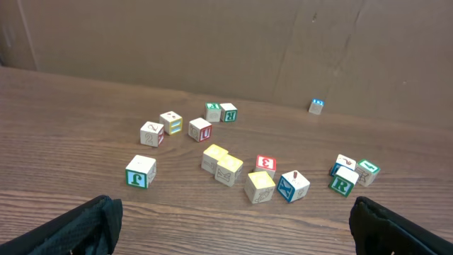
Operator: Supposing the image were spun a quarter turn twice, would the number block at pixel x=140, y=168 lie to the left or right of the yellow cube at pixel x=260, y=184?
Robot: right
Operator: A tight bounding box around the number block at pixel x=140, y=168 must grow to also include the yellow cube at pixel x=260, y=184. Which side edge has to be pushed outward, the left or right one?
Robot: right
